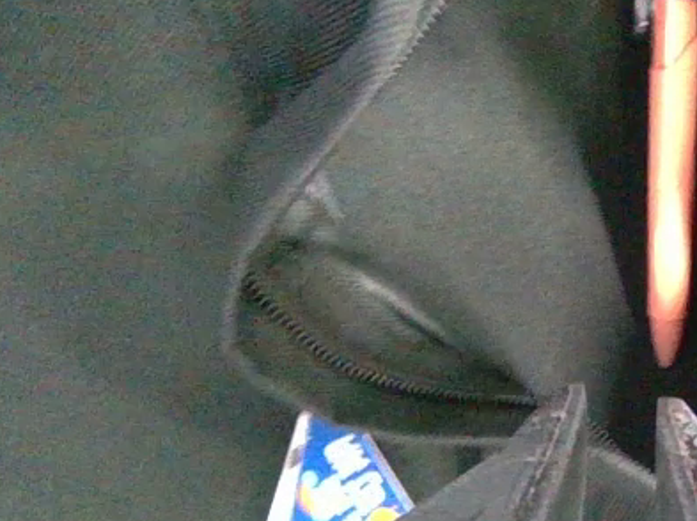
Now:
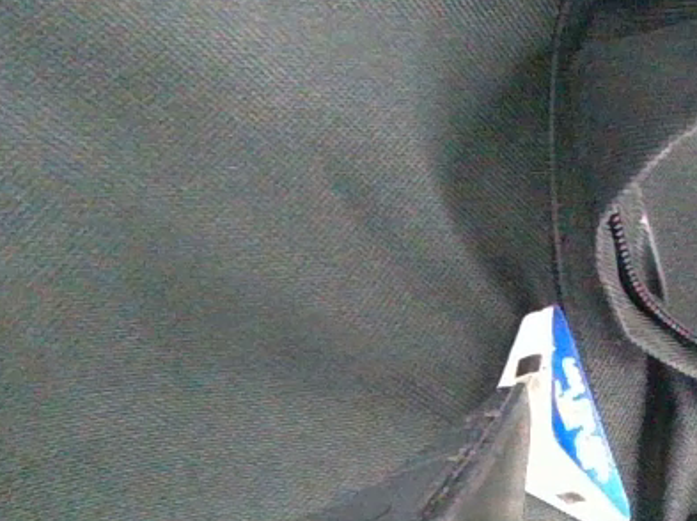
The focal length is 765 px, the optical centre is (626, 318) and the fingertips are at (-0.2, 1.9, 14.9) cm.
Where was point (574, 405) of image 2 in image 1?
[342, 488]
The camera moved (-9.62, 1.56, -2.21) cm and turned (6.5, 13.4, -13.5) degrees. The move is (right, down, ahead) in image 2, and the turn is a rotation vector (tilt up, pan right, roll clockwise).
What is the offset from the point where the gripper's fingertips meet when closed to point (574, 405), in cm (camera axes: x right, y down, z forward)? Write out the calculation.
In image 1: (342, 488)
Lens distortion: small
Without the rotation = (342, 488) rotated by (-6.5, -13.4, 13.5) degrees = (52, 504)
Shift in x = 52 - 574 = -522 px
Pixels from centre = 52 - 626 = -574 px
Depth = (focal length · move right - pixels from centre · move ahead) / shift = (765 · (-9.62) - (-574) · (-2.21)) / (-522) = (-7359.3 - 1268.54) / (-522) = -8627.84 / (-522) = 16.5 cm
Right of the camera = (x - centre x) · depth / focal length = (574 - 626) · 16.5 / 765 = -1.1 cm
Down from the camera = (y - centre y) · depth / focal length = (405 - 318) · 16.5 / 765 = 1.9 cm
From the fingertips = (right, down, depth) - fingertips = (-1.1, 1.9, 16.5) - (-0.2, 1.9, 14.9) = (-0.9, 0.0, 1.6) cm
Between the fingers? maybe
